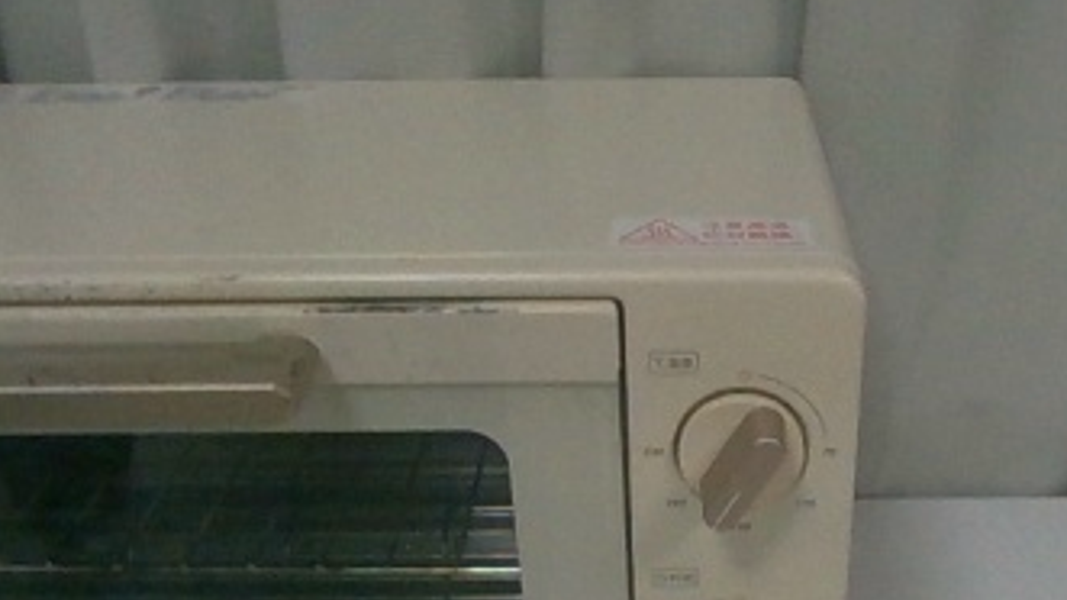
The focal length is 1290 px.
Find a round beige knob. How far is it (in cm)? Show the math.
Pixel: (739, 443)
Opposite edges: (689, 480), (801, 423)
Size in pixels = √((801 - 689)² + (480 - 423)²) = 126 px
True size ≈ 3.5 cm
Distance = focal length × true size / size in pixels = 1290 × 3.5 / 126 = 35.8 cm
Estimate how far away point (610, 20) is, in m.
0.491
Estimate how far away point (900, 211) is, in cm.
53.2
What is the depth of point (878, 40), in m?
0.488
